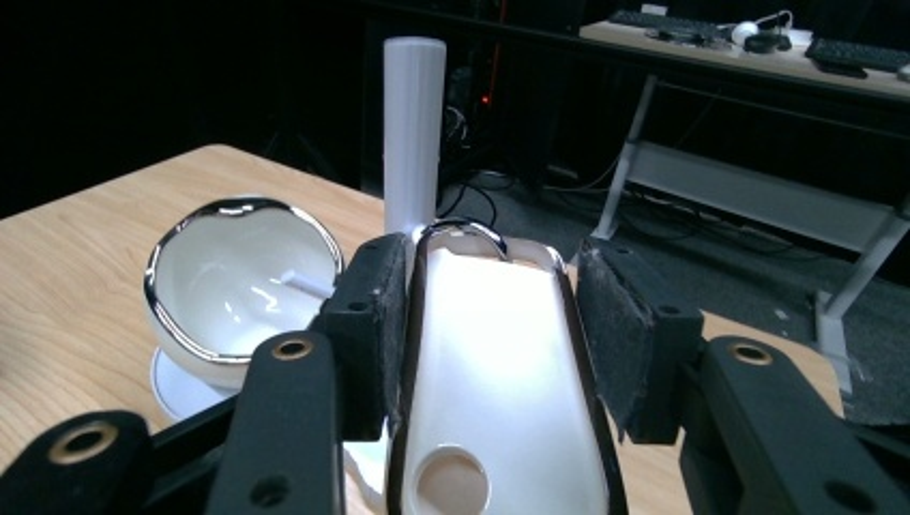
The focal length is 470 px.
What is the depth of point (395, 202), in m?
0.174
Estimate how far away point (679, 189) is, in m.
1.558
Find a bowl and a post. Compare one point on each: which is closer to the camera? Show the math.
Bowl: at (241, 284), depth ≈ 36.3 cm
Post: at (413, 129), depth ≈ 15.8 cm
Compare the depths: 15.8 < 36.3
Closer to the camera: post
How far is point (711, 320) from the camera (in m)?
0.446
